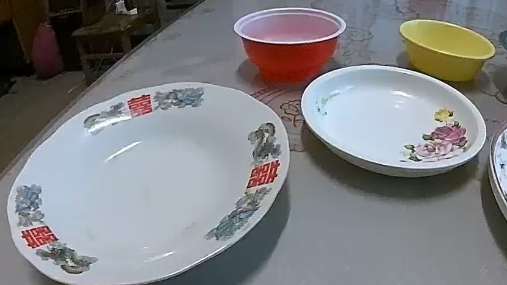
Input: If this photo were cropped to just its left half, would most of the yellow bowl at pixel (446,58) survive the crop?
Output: no
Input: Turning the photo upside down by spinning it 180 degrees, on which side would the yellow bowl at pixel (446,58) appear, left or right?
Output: left
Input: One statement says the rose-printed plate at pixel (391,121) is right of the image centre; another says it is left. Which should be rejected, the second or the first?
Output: the second
